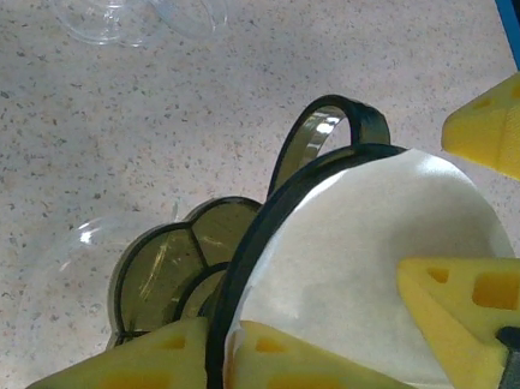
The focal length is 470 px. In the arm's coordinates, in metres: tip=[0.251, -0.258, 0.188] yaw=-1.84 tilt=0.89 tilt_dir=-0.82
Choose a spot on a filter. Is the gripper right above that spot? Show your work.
Filter: pixel (376, 247)
Where the gripper would land: (109, 327)
Offset right in the image ~ 0.050 m
Offset up in the image ~ 0.022 m
Image right, in the arm's axes = (cos(yaw), sin(yaw)) = (cos(-1.84), sin(-1.84)) = (-0.266, -0.964)
Image up, in the arm's axes = (-sin(yaw), cos(yaw)) = (0.964, -0.266)
Move = offset right * image right + offset up * image up = 0.050 * (-0.266, -0.964) + 0.022 * (0.964, -0.266) = (0.008, -0.054) m
Target = tip + move = (0.251, -0.258) + (0.008, -0.054) = (0.259, -0.312) m
Distance to move = sqrt(0.008**2 + (-0.054)**2) = 0.055 m
Lined up (within 0.02 m)? 0.055 >= 0.02, so no
